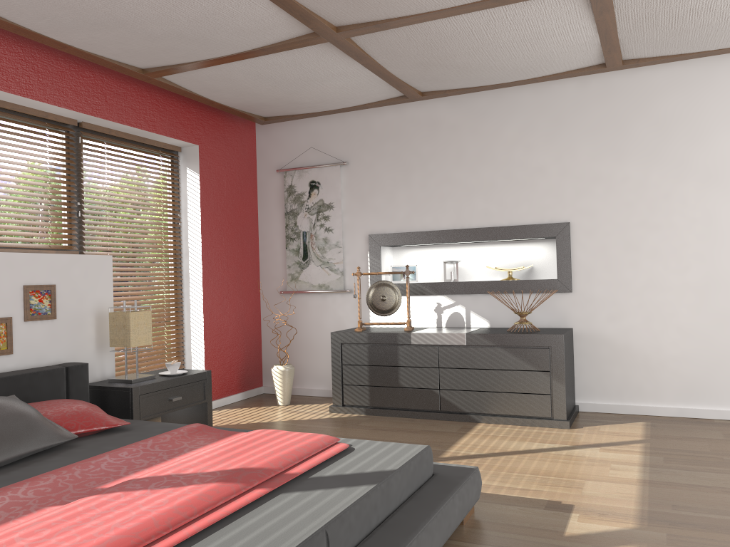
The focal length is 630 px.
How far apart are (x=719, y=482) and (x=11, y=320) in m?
3.65

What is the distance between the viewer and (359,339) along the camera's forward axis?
4.69m

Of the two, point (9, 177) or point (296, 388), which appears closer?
point (9, 177)

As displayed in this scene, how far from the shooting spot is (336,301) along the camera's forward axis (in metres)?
5.40

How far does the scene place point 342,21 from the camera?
338 centimetres

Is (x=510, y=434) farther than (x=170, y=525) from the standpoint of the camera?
Yes

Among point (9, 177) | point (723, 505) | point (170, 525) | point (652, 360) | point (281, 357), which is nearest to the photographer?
point (170, 525)

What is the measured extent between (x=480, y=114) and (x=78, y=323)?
3.21 m

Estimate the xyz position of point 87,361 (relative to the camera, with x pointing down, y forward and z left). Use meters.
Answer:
(0.54, 3.85, 1.69)

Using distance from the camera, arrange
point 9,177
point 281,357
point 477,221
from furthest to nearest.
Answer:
point 281,357 > point 477,221 > point 9,177

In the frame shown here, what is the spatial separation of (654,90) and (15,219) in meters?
4.24

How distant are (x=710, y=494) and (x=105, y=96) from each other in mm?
4118

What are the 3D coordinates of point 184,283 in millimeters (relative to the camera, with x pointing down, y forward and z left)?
(83, 5068, 1443)

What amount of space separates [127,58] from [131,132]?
835 millimetres

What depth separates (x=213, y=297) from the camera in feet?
16.8

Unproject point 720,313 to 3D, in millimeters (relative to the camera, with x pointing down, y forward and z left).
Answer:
(263, 4199, -2360)

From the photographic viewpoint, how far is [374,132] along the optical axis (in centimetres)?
524

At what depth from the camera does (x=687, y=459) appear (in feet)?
10.9

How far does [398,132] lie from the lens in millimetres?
5154

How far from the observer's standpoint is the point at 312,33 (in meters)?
3.54

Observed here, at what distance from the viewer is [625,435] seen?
12.6ft

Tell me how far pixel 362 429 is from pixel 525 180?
2182 mm
